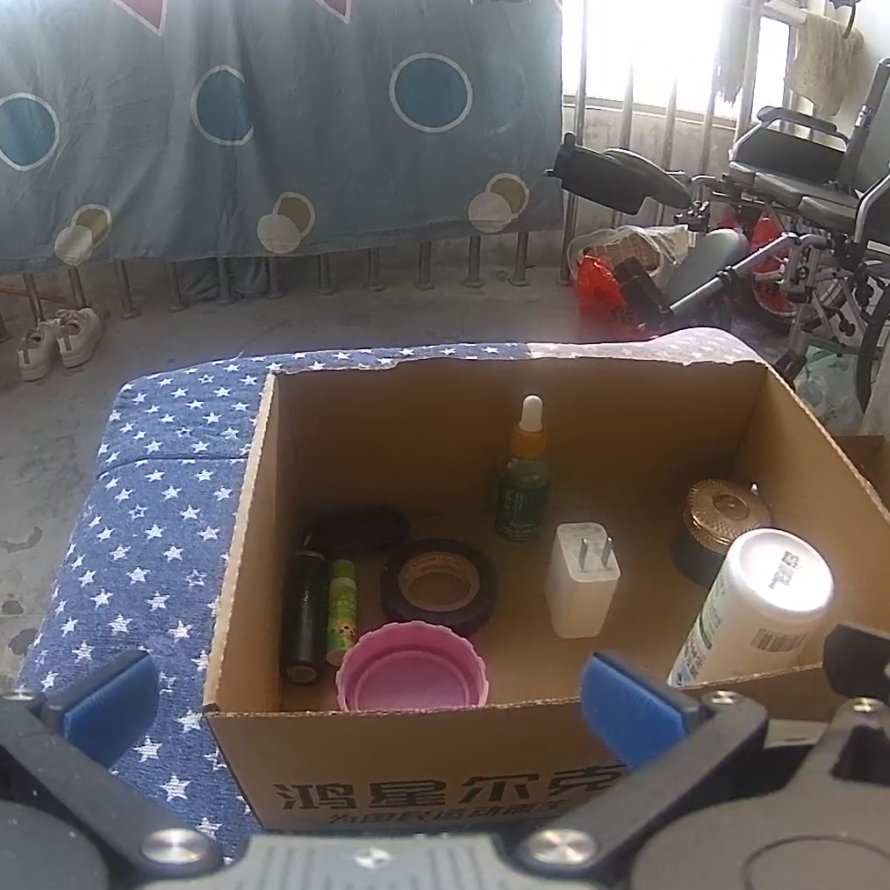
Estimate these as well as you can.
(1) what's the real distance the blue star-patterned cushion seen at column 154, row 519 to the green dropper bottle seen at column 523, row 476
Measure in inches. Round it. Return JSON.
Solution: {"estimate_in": 10}
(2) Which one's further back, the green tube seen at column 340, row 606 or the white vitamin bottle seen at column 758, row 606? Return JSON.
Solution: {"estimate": "green tube"}
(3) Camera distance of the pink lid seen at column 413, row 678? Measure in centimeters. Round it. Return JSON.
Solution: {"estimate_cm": 37}
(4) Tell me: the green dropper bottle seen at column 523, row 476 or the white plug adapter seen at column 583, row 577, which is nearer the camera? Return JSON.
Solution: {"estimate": "white plug adapter"}
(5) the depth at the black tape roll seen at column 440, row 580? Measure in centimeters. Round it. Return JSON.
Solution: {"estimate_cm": 42}
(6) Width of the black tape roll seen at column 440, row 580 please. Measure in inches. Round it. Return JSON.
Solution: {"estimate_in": 3}
